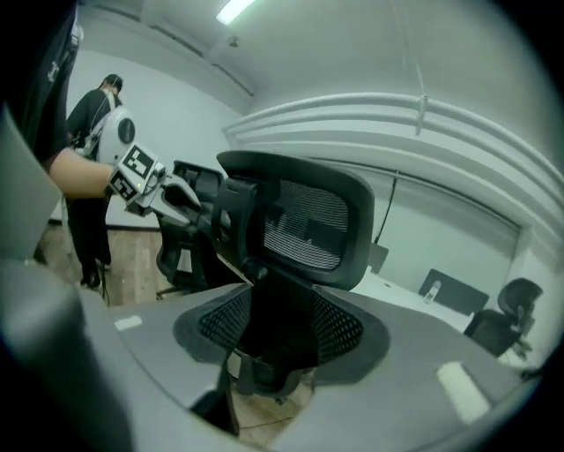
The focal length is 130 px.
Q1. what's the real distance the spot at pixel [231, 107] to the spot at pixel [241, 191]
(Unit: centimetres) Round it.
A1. 302

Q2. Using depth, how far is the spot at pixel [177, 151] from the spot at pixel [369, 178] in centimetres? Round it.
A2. 274

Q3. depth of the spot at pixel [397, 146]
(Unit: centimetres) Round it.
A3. 92

